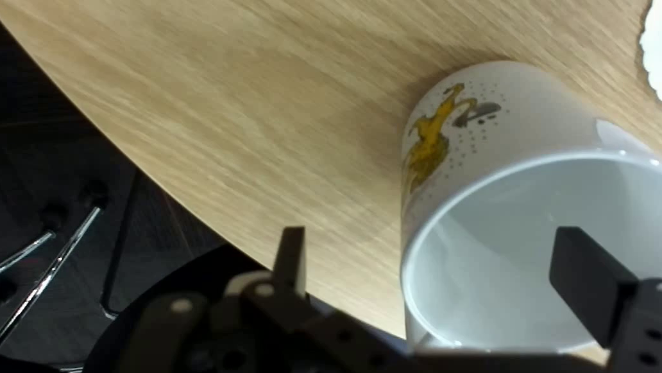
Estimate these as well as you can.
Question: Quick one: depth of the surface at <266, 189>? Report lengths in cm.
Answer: 24.2 cm

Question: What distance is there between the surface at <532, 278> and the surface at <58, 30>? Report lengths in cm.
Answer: 21.6 cm

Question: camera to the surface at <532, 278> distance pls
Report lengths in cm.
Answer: 18.7 cm

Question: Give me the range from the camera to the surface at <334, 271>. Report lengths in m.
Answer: 0.277 m

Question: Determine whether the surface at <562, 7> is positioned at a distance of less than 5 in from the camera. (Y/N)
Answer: N

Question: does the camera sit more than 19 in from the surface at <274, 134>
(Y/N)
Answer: N

